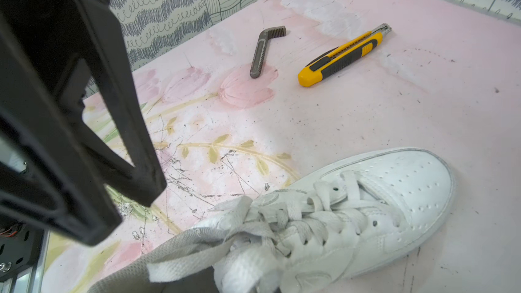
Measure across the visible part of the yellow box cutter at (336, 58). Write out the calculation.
Real size ≈ 15.9 cm
Edges: (298, 80), (390, 28)
Size in pixels = √((390 - 298)² + (80 - 28)²) = 106 px
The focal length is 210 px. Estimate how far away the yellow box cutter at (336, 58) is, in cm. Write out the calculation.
Distance = focal length × real size / size in pixels = 210 × 15.9 / 106 = 31.5 cm
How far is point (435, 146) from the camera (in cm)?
22.3
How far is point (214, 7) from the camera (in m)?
0.52
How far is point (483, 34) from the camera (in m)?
0.28
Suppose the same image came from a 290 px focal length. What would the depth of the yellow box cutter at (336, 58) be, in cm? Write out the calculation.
Distance = focal length × real size / size in pixels = 290 × 15.9 / 106 = 43.5 cm
